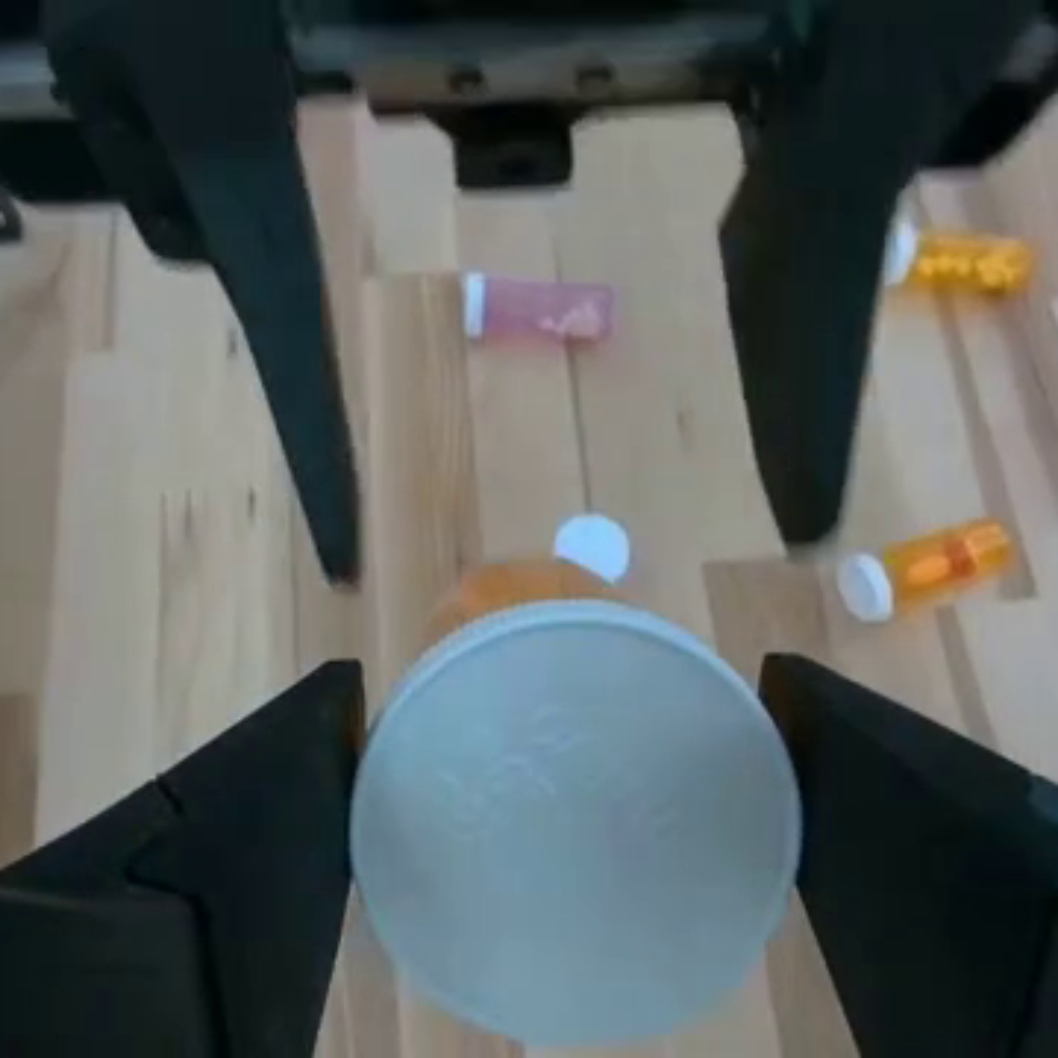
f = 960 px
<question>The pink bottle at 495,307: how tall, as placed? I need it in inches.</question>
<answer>Its top is 0.7 in up.</answer>
